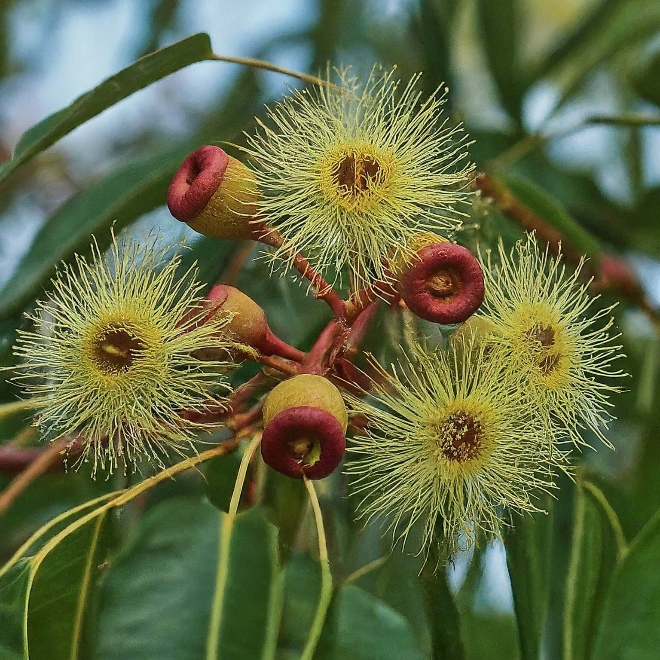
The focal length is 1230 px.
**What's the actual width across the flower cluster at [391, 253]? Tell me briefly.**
Somewhere near 8 centimetres.

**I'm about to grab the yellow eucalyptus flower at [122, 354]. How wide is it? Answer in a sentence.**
I'd estimate 3 centimetres.

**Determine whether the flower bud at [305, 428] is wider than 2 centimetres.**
no

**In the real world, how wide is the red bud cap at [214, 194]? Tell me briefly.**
Best guess: 1 centimetre.

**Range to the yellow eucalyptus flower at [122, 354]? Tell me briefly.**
16 centimetres.

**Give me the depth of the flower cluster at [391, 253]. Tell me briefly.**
Around 16 centimetres.

